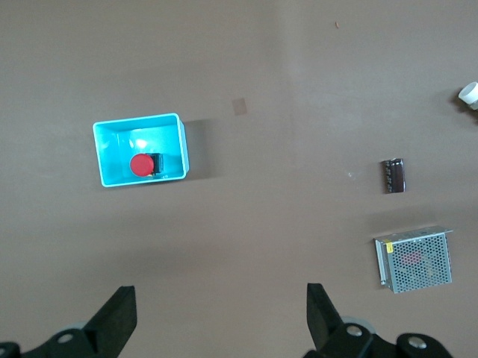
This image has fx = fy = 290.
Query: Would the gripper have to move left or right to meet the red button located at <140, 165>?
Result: I'd say left.
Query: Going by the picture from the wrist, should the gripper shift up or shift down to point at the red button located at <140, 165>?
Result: Up, in the camera frame.
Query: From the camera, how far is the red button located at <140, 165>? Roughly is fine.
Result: The red button located at <140, 165> sits about 48 cm away.
